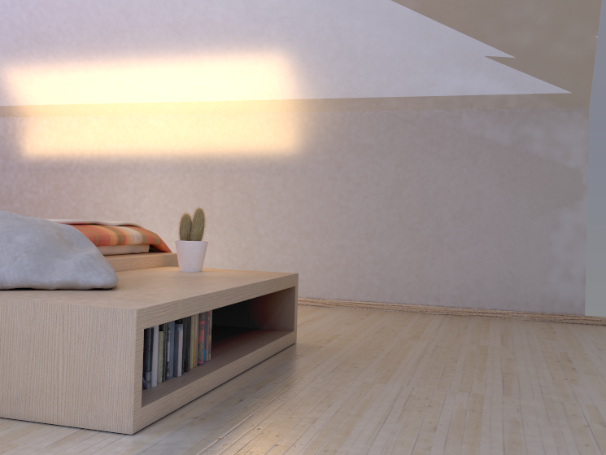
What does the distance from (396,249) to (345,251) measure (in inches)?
12.6

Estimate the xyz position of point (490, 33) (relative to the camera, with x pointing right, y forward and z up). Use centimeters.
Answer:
(103, 400, 107)

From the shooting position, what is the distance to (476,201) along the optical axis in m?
4.35

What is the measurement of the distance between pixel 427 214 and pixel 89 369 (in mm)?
2975

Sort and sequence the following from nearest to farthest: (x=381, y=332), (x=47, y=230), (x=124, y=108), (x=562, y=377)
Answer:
(x=47, y=230)
(x=562, y=377)
(x=381, y=332)
(x=124, y=108)

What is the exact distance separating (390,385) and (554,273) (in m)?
2.18

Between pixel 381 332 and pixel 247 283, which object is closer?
pixel 247 283

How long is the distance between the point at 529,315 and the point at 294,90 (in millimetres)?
1947

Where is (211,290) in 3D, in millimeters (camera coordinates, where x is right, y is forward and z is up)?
(-292, 2287, -199)

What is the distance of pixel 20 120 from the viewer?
17.0ft

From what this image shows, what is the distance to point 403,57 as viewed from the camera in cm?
421

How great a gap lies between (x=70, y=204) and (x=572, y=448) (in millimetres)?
4062

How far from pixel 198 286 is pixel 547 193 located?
2599 millimetres

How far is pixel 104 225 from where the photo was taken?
10.6ft

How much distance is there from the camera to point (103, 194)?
5002 millimetres

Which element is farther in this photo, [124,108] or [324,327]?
[124,108]

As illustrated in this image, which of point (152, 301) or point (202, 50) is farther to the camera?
point (202, 50)

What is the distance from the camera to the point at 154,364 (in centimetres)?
201

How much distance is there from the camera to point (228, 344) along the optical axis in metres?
2.75

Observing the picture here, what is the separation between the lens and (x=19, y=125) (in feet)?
17.0

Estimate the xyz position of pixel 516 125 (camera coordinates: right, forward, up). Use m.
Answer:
(1.25, 4.30, 0.60)

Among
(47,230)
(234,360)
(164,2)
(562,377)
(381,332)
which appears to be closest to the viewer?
(47,230)

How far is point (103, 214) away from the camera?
4999mm
